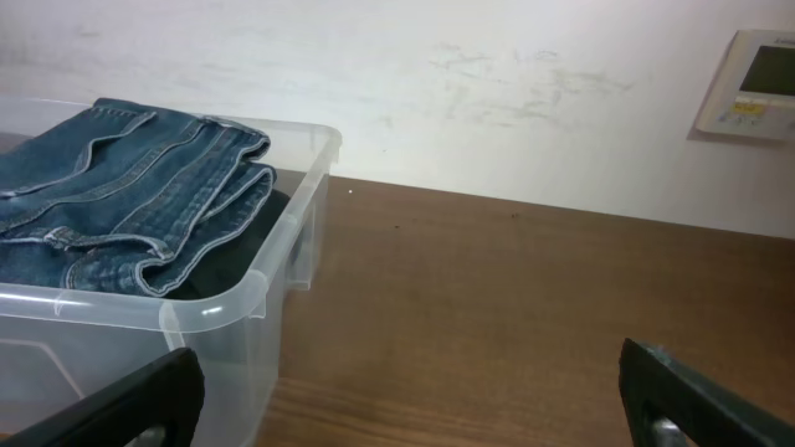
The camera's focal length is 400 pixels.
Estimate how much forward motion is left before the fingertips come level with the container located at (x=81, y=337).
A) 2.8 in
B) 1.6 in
A) 2.8 in
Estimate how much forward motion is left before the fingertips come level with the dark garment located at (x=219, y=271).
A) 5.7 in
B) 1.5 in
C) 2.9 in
A) 5.7 in
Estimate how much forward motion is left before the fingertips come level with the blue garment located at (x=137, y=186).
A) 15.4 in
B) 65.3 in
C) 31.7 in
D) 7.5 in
D) 7.5 in
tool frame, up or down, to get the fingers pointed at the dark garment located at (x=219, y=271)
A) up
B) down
B) down
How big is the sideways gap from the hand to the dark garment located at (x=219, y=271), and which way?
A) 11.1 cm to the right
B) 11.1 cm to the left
B) 11.1 cm to the left
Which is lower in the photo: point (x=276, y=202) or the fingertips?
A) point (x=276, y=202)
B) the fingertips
B) the fingertips
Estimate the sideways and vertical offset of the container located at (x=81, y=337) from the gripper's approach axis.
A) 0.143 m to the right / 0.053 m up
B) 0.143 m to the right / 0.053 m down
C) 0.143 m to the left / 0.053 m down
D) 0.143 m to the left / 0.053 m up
C) 0.143 m to the left / 0.053 m down
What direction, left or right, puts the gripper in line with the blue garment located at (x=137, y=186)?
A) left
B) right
A) left
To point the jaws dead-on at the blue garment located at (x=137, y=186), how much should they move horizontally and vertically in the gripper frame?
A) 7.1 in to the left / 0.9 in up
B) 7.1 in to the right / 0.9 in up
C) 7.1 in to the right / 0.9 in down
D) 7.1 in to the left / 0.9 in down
D) 7.1 in to the left / 0.9 in down
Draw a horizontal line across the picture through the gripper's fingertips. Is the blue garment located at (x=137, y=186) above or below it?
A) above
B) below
A) above
